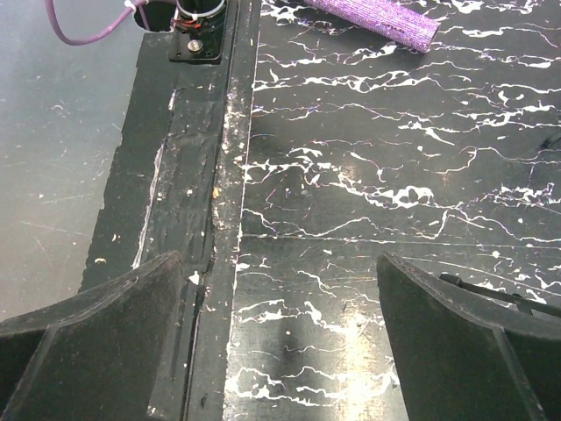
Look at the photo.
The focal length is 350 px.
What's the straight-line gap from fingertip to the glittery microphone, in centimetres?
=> 40.9cm.
